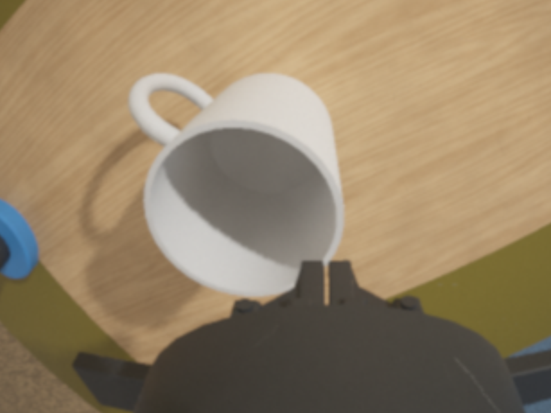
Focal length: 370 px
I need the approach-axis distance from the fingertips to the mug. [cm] 14.6 centimeters
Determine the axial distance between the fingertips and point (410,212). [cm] 15.2 centimeters
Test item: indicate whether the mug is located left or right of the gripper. left
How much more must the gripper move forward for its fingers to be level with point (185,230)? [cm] 6.3 centimeters
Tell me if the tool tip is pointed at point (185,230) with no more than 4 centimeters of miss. no
